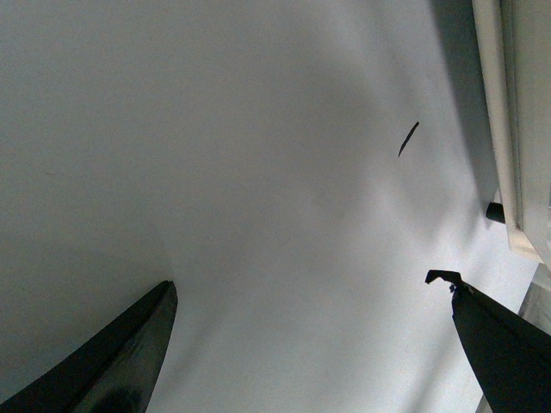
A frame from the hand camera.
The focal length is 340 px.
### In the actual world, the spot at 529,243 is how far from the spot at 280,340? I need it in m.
0.242 meters

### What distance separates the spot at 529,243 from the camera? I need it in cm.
27.2 centimeters

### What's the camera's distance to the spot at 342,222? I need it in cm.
14.7 centimeters

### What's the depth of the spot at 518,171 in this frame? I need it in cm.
20.3 centimeters

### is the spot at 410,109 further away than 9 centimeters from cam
yes

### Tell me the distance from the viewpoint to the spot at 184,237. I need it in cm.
9.7 centimeters

